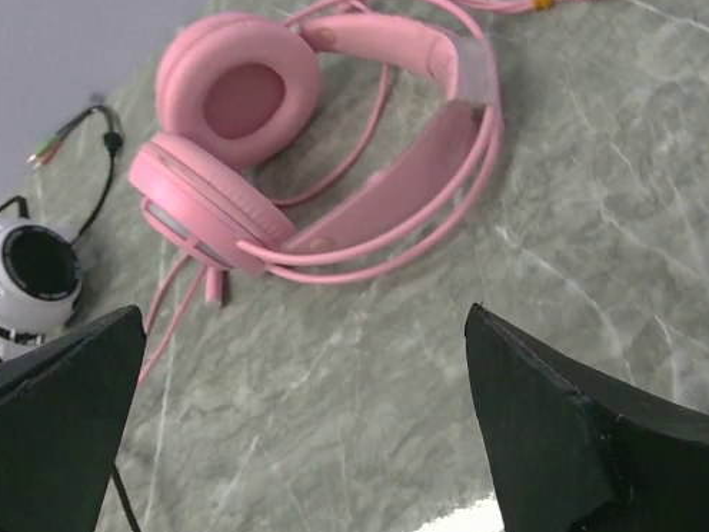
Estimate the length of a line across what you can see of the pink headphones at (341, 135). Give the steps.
Real size ≈ 19.5 cm
Edge pixels: (132, 181), (498, 101)
Size in the image = √((498 − 132)² + (181 − 101)²) = 375 px
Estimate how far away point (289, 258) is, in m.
0.282
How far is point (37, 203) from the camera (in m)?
0.615
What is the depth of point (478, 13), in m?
0.347
